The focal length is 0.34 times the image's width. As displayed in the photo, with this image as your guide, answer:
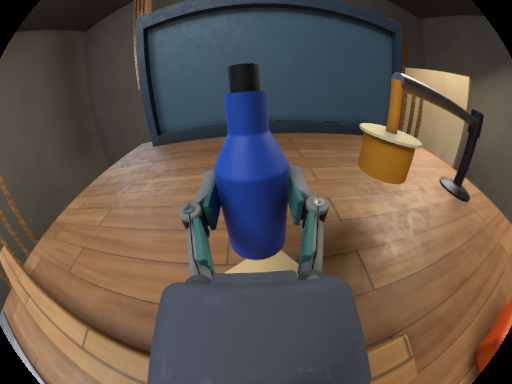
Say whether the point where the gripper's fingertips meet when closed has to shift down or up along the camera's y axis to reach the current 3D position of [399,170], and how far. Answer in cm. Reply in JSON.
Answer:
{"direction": "up", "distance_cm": 3.4}

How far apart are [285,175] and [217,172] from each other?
0.151 ft

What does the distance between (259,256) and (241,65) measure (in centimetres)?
14.5

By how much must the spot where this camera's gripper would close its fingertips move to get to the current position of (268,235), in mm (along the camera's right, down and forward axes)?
(12, 37, -4)

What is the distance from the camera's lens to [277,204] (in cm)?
12.1

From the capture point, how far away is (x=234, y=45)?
2.101 feet

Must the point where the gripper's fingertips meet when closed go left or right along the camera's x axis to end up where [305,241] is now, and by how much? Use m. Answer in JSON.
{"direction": "right", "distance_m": 0.027}

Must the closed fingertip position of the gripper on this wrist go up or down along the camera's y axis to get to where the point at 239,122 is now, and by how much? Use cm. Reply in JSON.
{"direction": "up", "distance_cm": 3.9}

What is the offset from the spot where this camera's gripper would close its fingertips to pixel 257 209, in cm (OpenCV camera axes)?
(0.3, 1.4, -2.0)

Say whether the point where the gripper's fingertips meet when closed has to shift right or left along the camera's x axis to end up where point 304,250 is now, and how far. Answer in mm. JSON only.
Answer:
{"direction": "right", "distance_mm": 25}

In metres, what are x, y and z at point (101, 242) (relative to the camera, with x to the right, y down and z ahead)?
(-0.363, 0.119, 0.283)

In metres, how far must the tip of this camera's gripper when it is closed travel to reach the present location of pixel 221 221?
0.226

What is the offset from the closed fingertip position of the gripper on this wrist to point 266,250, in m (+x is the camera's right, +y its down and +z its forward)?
(0.011, 0.052, 0.006)

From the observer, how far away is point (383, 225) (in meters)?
0.294

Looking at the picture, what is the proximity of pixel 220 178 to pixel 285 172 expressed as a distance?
0.043m

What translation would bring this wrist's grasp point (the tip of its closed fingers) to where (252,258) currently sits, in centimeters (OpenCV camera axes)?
(-0.1, 6.2, 1.1)

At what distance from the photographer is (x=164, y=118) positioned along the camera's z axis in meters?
0.833

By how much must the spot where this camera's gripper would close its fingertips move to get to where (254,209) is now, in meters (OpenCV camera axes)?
(0.001, 0.014, -0.020)

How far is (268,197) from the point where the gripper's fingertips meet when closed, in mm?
26

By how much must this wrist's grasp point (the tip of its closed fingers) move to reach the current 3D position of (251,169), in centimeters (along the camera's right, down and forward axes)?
(-0.1, -1.1, -3.2)
